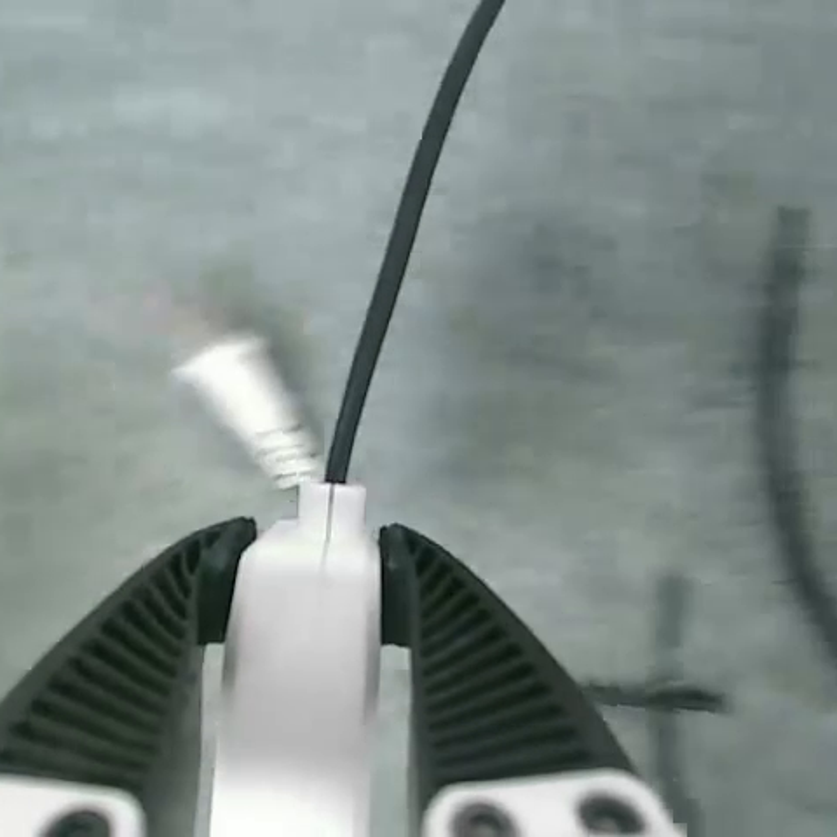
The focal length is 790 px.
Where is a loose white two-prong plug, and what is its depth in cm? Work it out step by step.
Position in the image: (243, 410)
Opposite edges: (234, 435), (286, 386)
Apparent span = sqrt((286 - 234)**2 + (435 - 386)**2) = 71 px
Real span ~ 1.9 cm
Depth = focal length * real span / apparent span = 790 * 1.9 / 71 = 21.1 cm
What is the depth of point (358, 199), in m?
0.194
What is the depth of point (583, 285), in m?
0.194
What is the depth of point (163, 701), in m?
0.091
